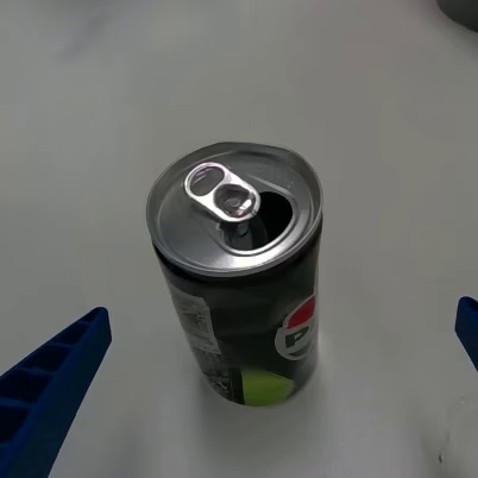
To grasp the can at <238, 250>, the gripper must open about 4.5 centimetres.
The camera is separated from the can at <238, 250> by 12.8 centimetres.
